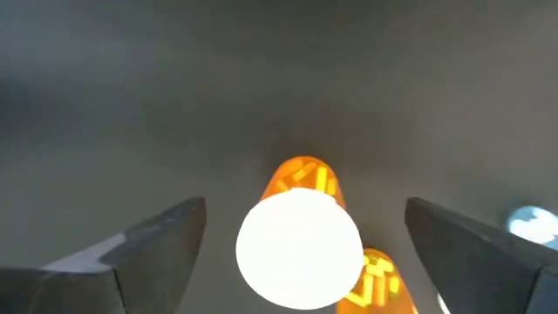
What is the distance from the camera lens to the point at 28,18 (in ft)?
0.545

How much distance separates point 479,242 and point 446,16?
0.134 m

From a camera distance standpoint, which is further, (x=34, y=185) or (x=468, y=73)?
(x=34, y=185)

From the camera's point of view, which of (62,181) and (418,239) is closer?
(418,239)

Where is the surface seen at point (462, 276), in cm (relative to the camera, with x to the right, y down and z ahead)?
(5.0, 3.2, 7.8)

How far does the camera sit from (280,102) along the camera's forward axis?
0.172 meters

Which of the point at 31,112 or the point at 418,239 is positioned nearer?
the point at 418,239

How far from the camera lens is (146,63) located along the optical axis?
0.170 metres

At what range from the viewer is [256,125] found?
17.7 centimetres

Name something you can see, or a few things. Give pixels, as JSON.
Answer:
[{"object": "white cap", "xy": [299, 249]}]

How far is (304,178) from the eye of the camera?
14.6 cm

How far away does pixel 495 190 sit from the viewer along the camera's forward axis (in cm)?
16.2

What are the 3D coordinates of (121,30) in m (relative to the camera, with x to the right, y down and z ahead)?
(-0.094, -0.076, 0.165)

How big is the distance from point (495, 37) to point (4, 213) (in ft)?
1.112

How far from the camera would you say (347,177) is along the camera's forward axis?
182mm

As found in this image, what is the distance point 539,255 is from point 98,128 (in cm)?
21.9

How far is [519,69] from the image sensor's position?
146 mm

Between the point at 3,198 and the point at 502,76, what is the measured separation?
1.089ft
